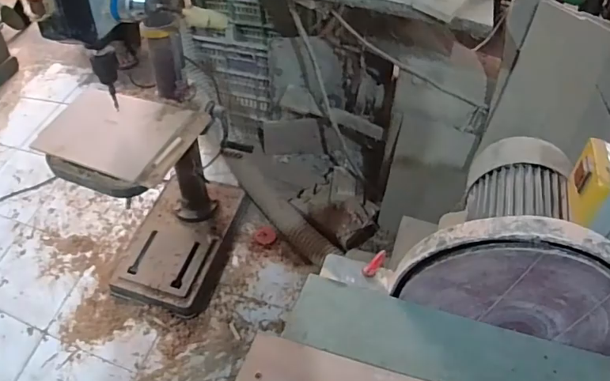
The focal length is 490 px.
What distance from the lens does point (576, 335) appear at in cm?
49.1

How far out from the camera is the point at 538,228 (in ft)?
1.407

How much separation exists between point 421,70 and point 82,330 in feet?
3.538

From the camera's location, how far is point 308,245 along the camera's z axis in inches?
50.58

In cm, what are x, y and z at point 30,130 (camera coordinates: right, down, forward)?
(-107.4, -25.1, 169.7)

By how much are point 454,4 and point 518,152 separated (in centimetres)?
41.8

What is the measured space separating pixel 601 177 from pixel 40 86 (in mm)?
2120

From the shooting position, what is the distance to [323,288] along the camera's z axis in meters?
0.552

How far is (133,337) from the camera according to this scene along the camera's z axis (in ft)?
3.681

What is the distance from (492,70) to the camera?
1129 mm

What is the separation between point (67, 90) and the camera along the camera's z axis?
189.6 centimetres

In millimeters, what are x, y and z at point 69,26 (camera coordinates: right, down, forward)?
(-350, -255, 649)

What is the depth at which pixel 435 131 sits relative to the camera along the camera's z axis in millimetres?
1182

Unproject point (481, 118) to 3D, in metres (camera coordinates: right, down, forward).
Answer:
(0.434, -0.176, 1.128)

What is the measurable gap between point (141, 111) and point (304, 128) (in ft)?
2.085

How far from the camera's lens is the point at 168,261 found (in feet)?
4.032
